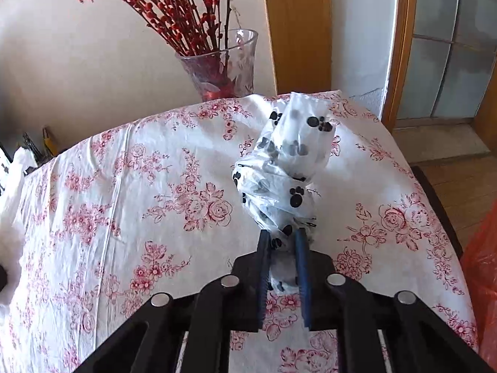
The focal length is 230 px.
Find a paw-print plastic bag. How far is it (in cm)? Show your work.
Pixel: (293, 148)
Endpoints: (268, 230), (295, 93)
Span in pixels = √((295 - 268)² + (230 - 93)²) = 140 px
Physical span ≈ 7.3 cm
Depth = focal length · physical span / span in pixels = 230 · 7.3 / 140 = 12.0 cm
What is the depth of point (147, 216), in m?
0.150
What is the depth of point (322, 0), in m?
0.430
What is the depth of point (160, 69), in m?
0.540
